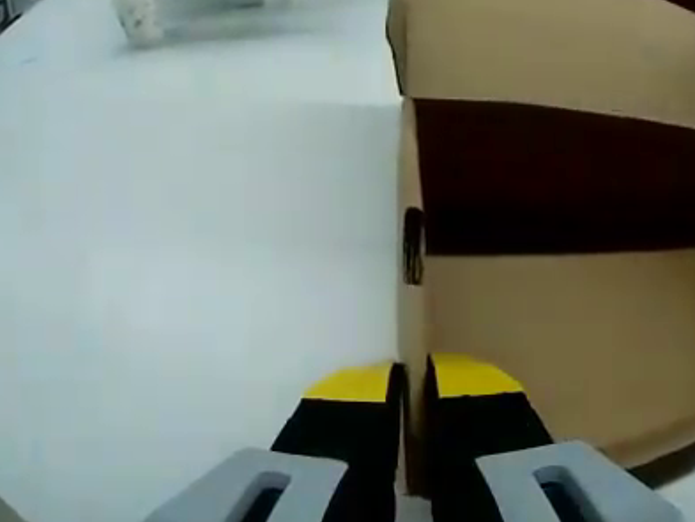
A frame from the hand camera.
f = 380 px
true distance pixel column 388, row 241 to pixel column 602, row 383 - 0.148 meters.
pixel column 297, row 137 z distance from camera - 0.273 meters.
measured depth of pixel column 545, row 128 - 0.147 meters.
closer one (pixel column 280, row 30, pixel column 602, row 383) - Pixel column 602, row 383.
